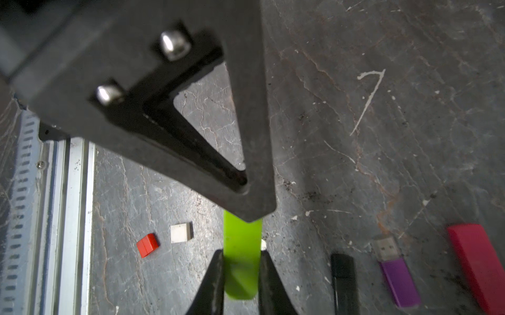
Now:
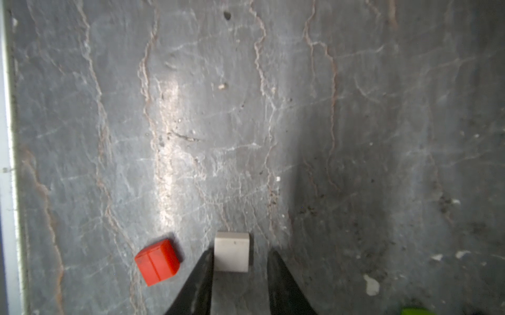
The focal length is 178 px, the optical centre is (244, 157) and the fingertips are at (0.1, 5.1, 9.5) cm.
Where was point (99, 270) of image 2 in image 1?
[122, 257]
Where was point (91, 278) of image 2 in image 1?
[119, 262]
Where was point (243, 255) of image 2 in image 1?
[183, 232]
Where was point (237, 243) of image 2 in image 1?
[181, 226]
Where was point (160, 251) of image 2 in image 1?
[147, 239]
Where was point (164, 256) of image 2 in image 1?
[150, 242]
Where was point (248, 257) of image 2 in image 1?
[186, 233]
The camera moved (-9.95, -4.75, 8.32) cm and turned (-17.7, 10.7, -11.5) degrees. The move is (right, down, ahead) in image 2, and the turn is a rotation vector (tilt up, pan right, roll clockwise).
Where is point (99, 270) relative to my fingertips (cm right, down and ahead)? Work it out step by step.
In image 1: (122, 257)
Lens distortion: small
Corrected for the turn = (122, 257) rotated by (17.7, -10.7, 11.5) degrees = (68, 174)
Shift in y = 174 - 270 = -96 px
Pixels from centre = 174 - 157 = 17 px
Depth = (focal length * move down - pixels from centre * move ahead) / shift = (178 * (-4.75) - 17 * 8.32) / (-96) = (-845.5 - 141.44) / (-96) = -986.94 / (-96) = 10.3 cm
Right of the camera: about -8.4 cm
Down from the camera: about 6.1 cm
Offset = (right, down, depth) - fingertips = (-8.4, 6.1, 10.3) - (0.1, 5.1, 9.5) = (-8.5, 1.0, 0.8) cm
Would the fingertips close on that exact spot? no
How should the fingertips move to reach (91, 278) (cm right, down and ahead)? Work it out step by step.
In image 1: (119, 262)
Lens distortion: small
Corrected for the turn = (119, 262) rotated by (17.7, -10.7, 11.5) degrees = (65, 178)
Shift in y = 178 - 278 = -100 px
Pixels from centre = 178 - 157 = 21 px
Depth = (focal length * move down - pixels from centre * move ahead) / shift = (178 * (-4.75) - 21 * 8.32) / (-100) = (-845.5 - 174.72) / (-100) = -1020.22 / (-100) = 10.2 cm
Right of the camera: about -8.8 cm
Down from the camera: about 6.5 cm
Offset = (right, down, depth) - fingertips = (-8.8, 6.5, 10.2) - (0.1, 5.1, 9.5) = (-8.9, 1.4, 0.7) cm
Would the fingertips close on that exact spot? no
